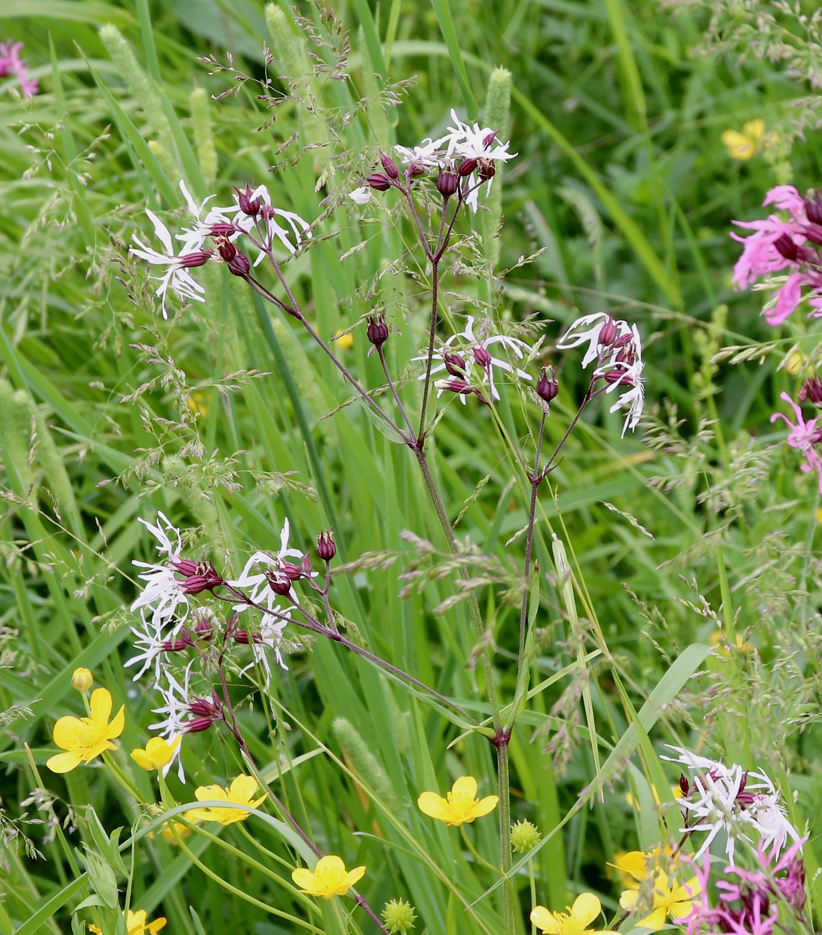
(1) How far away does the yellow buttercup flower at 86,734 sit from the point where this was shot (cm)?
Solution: about 43.2cm
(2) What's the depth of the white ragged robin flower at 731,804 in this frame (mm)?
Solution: about 388mm
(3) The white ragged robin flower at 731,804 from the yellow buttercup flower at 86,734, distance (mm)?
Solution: about 169mm
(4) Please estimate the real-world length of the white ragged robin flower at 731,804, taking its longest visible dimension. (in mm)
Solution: about 38mm
